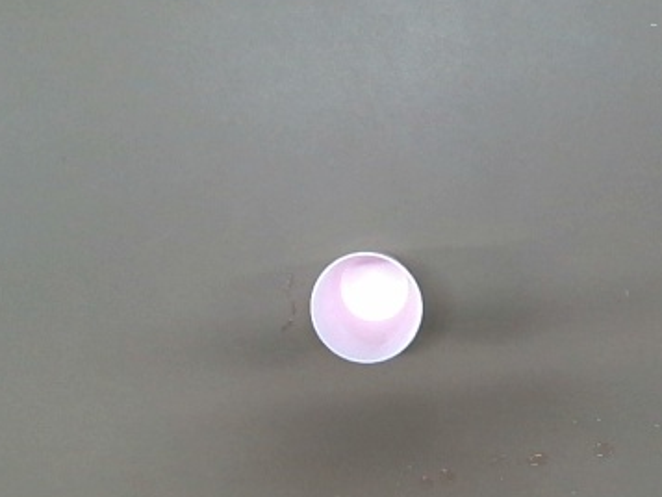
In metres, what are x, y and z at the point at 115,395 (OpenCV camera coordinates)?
(-0.175, 0.121, 0.601)

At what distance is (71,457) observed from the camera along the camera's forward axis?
613mm

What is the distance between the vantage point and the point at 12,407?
2.013 feet

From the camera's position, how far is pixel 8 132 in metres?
0.58

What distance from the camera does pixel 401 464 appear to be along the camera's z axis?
581 mm

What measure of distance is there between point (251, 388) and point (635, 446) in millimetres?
315

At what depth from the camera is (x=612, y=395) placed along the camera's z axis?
55.3 cm

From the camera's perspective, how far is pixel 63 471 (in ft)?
2.02

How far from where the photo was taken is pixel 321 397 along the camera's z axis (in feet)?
1.91

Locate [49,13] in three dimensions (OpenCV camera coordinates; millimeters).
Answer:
(-210, -175, 567)

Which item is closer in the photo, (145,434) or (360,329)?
(360,329)

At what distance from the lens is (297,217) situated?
564mm

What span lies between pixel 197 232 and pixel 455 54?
0.787ft

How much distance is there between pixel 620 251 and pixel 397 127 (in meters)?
0.20

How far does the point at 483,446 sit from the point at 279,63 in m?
0.34

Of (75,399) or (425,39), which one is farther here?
(75,399)

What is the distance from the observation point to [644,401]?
55.0 cm

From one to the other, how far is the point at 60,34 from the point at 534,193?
379 mm

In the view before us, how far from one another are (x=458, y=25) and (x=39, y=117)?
12.87 inches

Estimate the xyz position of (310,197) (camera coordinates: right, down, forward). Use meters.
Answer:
(-0.014, -0.039, 0.561)
